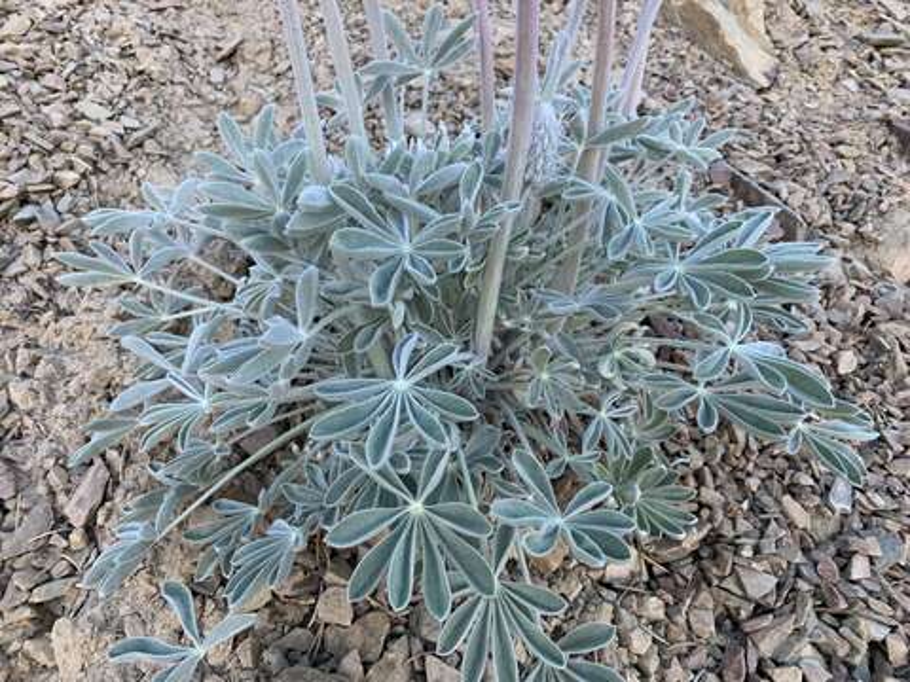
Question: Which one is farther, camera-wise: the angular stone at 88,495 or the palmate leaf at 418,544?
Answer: The angular stone

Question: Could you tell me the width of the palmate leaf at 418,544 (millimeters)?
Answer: 73 millimeters

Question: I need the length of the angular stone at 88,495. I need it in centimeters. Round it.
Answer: 4 centimeters

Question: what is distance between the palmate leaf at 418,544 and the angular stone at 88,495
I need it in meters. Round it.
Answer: 0.24 meters

